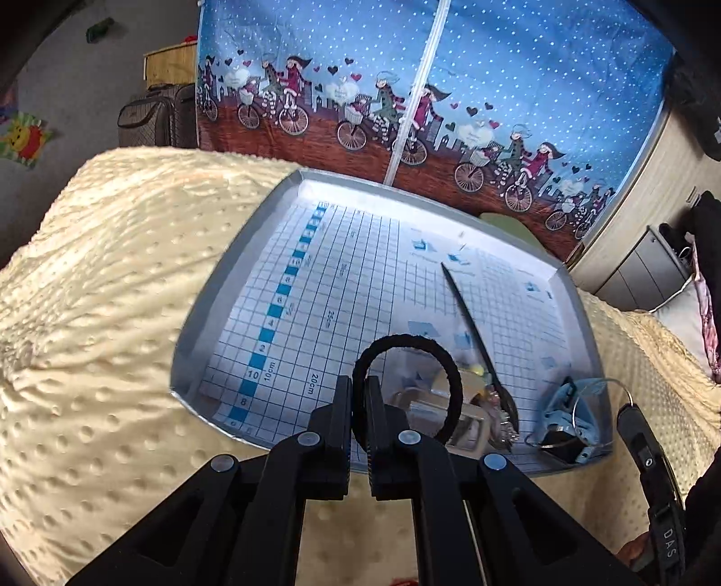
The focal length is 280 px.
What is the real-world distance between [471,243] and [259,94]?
0.817 m

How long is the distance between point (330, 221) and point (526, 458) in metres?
0.275

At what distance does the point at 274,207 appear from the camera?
0.757 ft

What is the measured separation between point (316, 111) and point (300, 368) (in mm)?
795

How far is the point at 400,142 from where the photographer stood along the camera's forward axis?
0.674 m

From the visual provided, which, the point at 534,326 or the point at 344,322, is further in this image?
the point at 534,326

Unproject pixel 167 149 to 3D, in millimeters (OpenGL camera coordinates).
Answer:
(-295, 257, -300)

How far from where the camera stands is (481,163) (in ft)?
2.141

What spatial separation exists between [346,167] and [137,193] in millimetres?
695

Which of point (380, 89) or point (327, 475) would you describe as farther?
point (380, 89)

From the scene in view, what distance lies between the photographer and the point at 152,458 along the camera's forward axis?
10.9 cm

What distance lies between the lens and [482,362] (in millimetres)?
207

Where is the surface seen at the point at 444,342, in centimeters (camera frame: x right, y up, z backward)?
(7.0, -2.2, -21.0)

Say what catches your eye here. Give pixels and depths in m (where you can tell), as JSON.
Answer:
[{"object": "dark slender stick", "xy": [473, 333], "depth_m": 0.222}, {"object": "grey tray", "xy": [216, 288], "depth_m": 0.168}, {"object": "pale clip", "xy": [472, 412], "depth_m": 0.149}, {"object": "cream dotted blanket", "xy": [99, 270]}, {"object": "black hair tie", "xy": [408, 383]}]

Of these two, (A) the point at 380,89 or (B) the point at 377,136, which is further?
(B) the point at 377,136

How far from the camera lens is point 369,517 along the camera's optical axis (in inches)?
5.03

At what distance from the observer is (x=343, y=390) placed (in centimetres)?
10.6

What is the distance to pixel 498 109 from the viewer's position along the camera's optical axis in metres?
0.510
